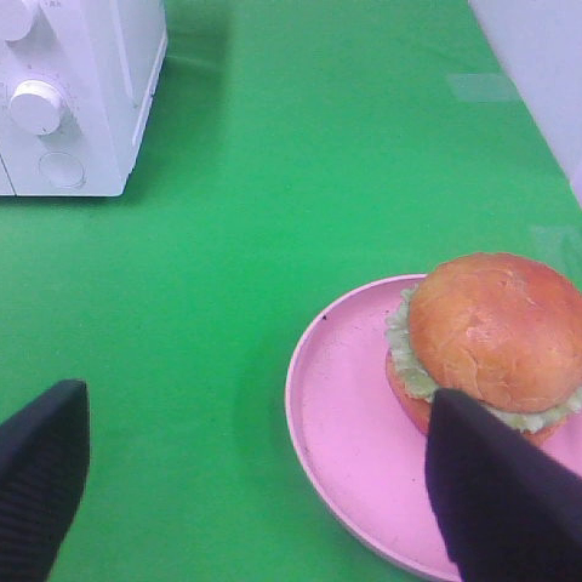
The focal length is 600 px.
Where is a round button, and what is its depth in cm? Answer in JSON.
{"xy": [61, 166], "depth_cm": 49.5}
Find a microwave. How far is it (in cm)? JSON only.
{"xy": [10, 97], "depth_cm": 44.9}
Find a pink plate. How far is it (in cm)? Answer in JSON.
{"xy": [359, 449], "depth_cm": 37.2}
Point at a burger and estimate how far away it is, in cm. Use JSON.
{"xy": [497, 327], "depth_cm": 31.9}
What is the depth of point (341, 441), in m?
0.38
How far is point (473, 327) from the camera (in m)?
0.32
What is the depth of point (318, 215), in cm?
52.3
